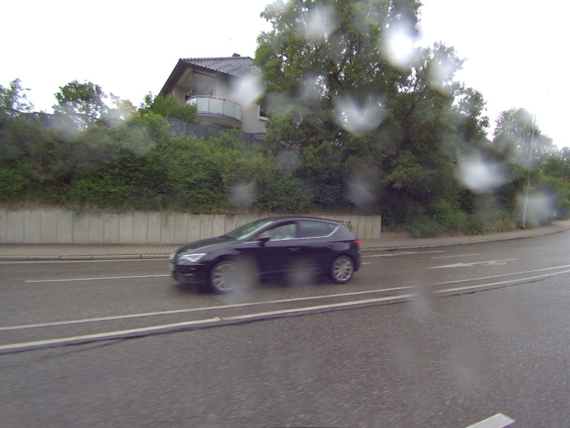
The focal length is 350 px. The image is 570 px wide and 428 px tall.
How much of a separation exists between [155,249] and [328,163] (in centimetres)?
835

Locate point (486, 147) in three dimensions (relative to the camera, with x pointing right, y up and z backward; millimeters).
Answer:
(16458, 5197, -27596)

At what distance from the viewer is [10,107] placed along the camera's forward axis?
12.7 metres

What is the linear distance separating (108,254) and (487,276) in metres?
11.5

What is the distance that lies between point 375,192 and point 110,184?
584 inches

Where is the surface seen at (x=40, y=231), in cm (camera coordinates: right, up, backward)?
(-868, -59, -1312)

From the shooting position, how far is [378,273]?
880 cm

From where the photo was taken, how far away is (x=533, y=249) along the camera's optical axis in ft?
48.1

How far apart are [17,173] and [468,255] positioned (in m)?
16.8

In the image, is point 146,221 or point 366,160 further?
point 366,160

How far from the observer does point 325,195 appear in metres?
16.9

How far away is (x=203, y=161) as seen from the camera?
14.9m

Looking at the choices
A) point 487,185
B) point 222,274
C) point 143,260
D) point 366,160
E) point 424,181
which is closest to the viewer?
point 222,274

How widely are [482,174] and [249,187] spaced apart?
17.5m

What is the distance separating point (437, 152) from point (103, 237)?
15.7m

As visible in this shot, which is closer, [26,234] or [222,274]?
[222,274]

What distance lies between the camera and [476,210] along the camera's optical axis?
23.0 m

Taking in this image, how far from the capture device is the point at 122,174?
13702 mm

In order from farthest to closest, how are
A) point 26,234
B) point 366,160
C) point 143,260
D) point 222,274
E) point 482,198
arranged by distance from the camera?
point 482,198, point 366,160, point 26,234, point 143,260, point 222,274

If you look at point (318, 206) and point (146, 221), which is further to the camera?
point (318, 206)

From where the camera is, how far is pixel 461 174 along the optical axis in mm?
23174

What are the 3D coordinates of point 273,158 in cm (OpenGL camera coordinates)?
(-51, 241, -1610)

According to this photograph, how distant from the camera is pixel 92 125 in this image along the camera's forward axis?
14506 millimetres
